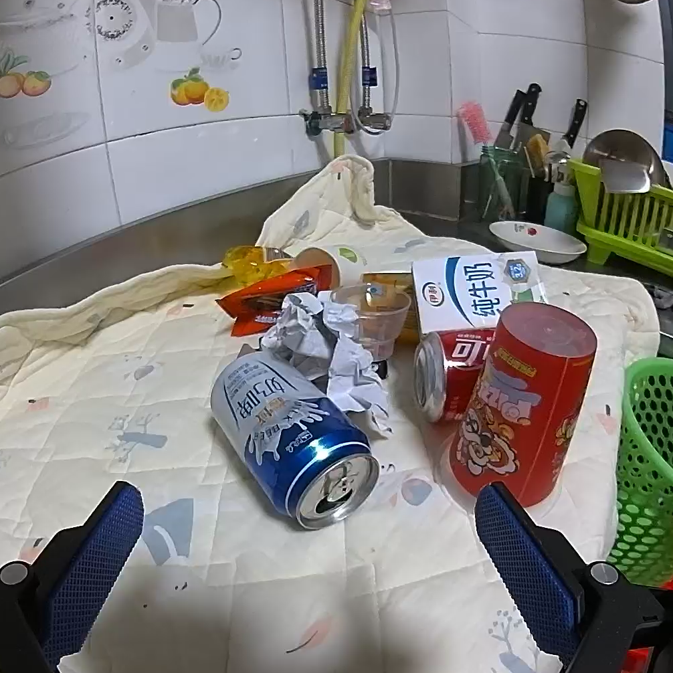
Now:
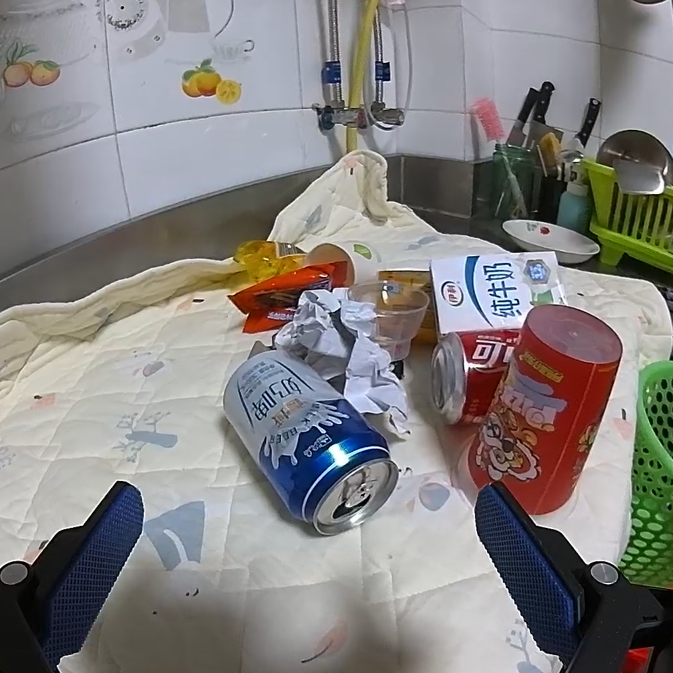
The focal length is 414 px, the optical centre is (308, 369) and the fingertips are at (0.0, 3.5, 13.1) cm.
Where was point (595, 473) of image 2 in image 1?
[578, 468]
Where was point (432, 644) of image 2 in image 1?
[415, 636]
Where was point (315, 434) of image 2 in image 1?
[297, 430]
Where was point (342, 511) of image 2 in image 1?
[325, 506]
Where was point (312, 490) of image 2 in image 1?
[294, 484]
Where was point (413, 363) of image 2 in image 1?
[397, 363]
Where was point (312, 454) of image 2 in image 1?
[293, 450]
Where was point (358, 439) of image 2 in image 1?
[338, 435]
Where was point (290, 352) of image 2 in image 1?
[276, 353]
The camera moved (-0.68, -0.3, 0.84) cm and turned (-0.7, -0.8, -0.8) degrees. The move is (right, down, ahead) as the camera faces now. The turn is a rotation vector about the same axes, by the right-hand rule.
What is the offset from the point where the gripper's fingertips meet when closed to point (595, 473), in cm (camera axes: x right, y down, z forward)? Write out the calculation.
In image 1: (578, 468)
Lens distortion: too large to triangulate
Estimated depth ≈ 23.8 cm
Right of the camera ≈ 20.6 cm
Down from the camera ≈ 7.5 cm
Offset = (right, down, depth) − fingertips = (20.6, 7.5, 23.8) − (0.0, 3.5, 13.1) = (20.6, 4.0, 10.7) cm
Would the fingertips close on that exact spot? no
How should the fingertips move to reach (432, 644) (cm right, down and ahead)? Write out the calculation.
In image 1: (415, 636)
Lens distortion: too large to triangulate
Estimated depth ≈ 16.3 cm
Right of the camera ≈ 6.1 cm
Down from the camera ≈ 13.5 cm
Offset = (right, down, depth) − fingertips = (6.1, 13.5, 16.3) − (0.0, 3.5, 13.1) = (6.1, 10.0, 3.2) cm
Would the fingertips close on that exact spot? no
